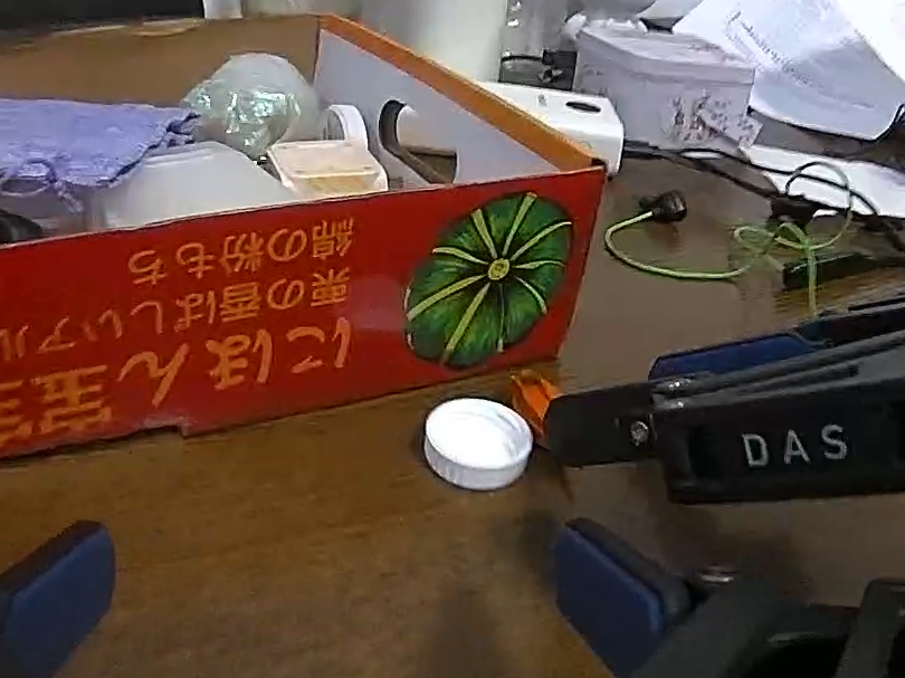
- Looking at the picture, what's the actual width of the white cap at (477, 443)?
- 3.0cm
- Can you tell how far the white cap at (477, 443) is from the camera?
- 22.5cm
